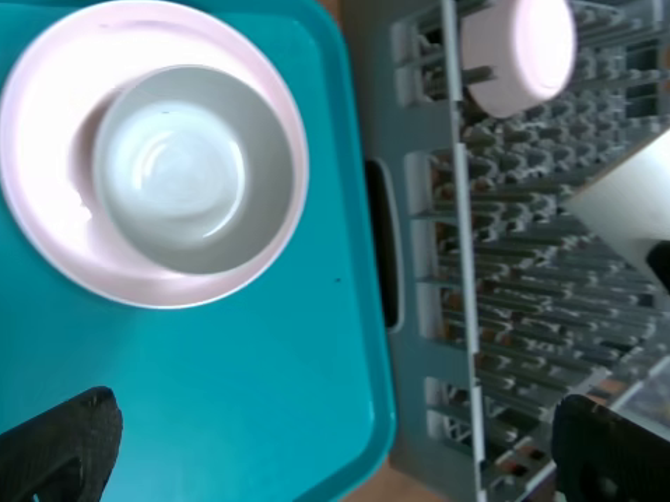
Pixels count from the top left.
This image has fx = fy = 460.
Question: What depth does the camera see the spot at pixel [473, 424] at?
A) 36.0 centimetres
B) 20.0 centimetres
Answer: A

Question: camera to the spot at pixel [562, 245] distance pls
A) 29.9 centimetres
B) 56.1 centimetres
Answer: B

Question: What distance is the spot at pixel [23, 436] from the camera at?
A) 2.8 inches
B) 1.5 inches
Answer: A

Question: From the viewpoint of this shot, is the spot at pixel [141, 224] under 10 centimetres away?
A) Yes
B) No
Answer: B

